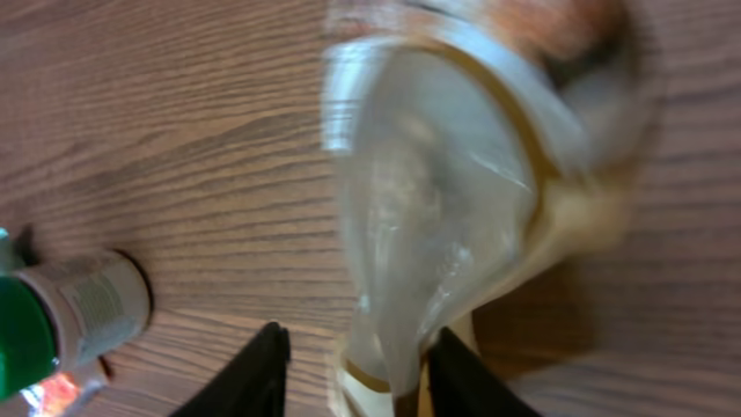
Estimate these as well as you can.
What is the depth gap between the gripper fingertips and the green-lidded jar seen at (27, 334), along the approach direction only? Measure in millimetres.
~81 millimeters.
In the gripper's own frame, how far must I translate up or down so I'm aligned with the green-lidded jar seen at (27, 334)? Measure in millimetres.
Down by 74 millimeters.
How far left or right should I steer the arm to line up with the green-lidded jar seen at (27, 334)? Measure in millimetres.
Left by 183 millimeters.
